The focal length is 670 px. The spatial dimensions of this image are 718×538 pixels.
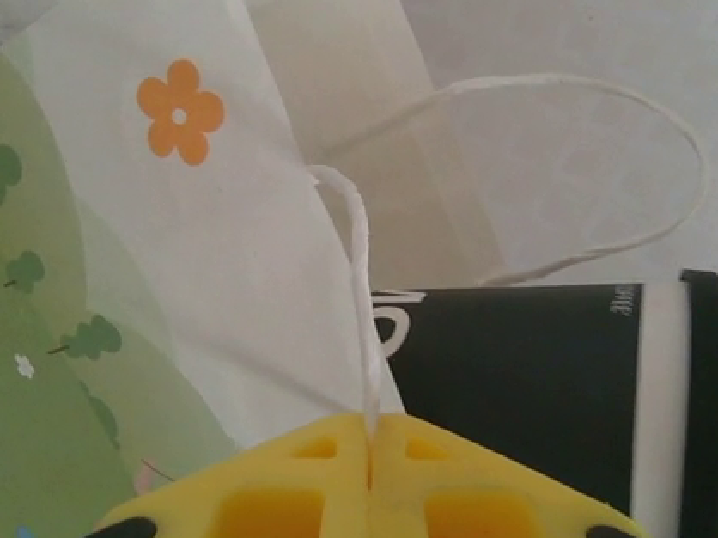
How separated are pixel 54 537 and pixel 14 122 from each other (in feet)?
0.489

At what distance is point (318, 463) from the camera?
77 millimetres

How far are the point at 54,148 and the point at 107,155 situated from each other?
0.072 feet

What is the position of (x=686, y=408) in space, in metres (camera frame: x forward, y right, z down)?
(0.145, 0.071, 0.030)

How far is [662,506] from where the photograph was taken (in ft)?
0.469

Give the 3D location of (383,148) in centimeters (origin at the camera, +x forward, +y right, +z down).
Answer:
(27.3, 1.0, -4.9)

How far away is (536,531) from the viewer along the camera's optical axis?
0.066 meters

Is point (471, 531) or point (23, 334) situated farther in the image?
point (23, 334)

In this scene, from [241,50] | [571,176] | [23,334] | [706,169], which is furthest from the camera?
[571,176]

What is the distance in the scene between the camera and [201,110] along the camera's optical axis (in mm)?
160

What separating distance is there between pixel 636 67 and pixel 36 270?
1.672ft

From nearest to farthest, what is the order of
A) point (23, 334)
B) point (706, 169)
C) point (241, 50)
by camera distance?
point (241, 50)
point (23, 334)
point (706, 169)

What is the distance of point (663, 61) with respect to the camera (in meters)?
0.544

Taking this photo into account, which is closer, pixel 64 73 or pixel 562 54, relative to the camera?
pixel 64 73

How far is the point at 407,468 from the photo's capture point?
0.076m

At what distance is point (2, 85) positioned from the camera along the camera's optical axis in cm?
19.4

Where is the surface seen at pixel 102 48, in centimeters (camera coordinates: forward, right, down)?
(17.2, -6.6, -5.7)

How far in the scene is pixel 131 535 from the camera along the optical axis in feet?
0.208

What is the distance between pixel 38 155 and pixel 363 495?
163 millimetres

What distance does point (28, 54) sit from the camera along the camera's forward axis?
18.6cm

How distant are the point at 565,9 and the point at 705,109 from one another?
0.143 meters

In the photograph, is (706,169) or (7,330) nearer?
(7,330)

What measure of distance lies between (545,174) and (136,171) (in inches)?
19.75
